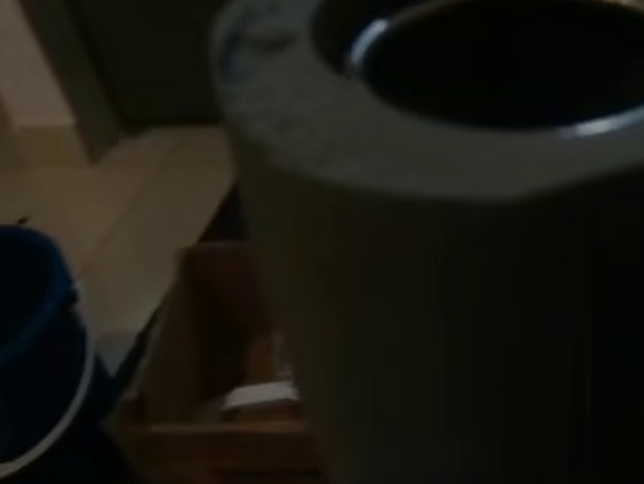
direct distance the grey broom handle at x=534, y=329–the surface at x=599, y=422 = 0.8cm
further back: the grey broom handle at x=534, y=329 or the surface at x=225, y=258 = the surface at x=225, y=258
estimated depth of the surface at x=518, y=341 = 4.8cm
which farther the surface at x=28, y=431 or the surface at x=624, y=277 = the surface at x=28, y=431
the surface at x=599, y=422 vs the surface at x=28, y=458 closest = the surface at x=599, y=422
